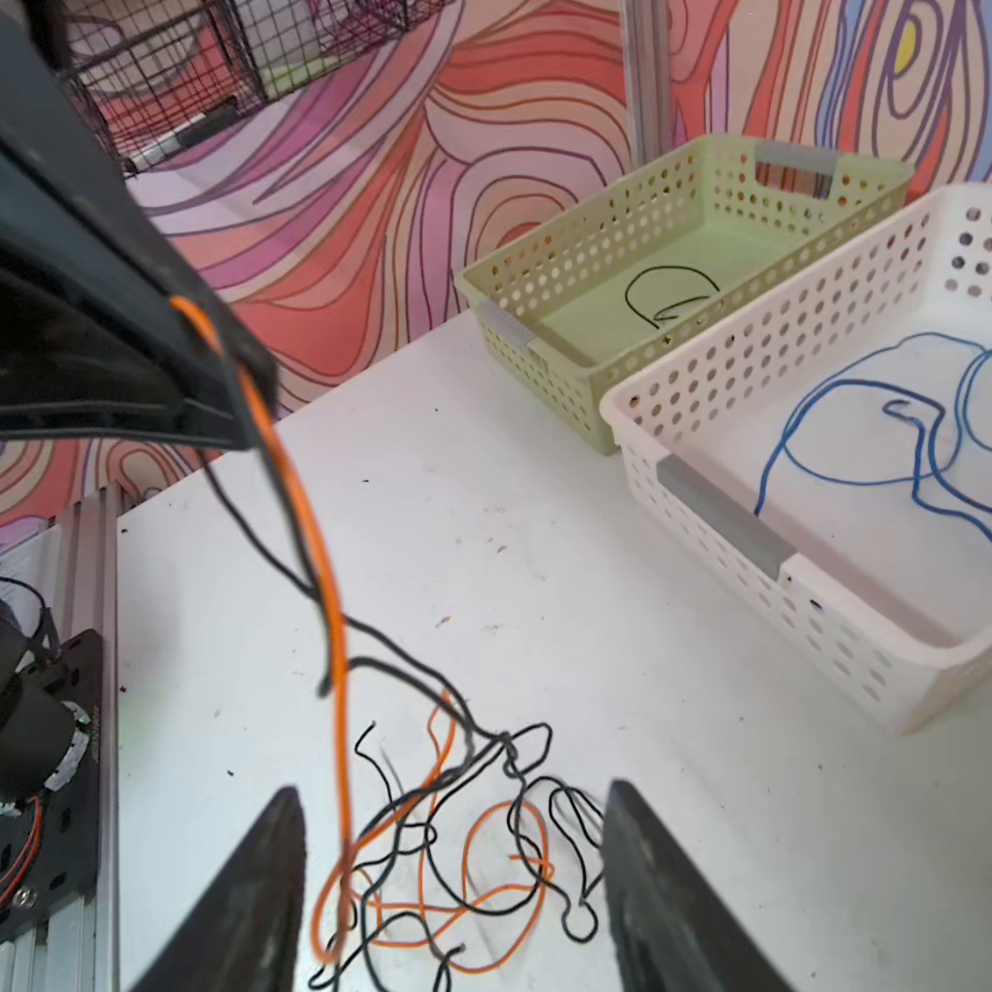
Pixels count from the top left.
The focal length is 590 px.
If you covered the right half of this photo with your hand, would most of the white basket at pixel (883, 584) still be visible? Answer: no
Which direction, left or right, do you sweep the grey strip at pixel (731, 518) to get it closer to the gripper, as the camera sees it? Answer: left
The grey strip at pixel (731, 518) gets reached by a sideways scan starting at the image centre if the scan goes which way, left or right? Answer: right
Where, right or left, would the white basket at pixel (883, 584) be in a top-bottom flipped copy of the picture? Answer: right
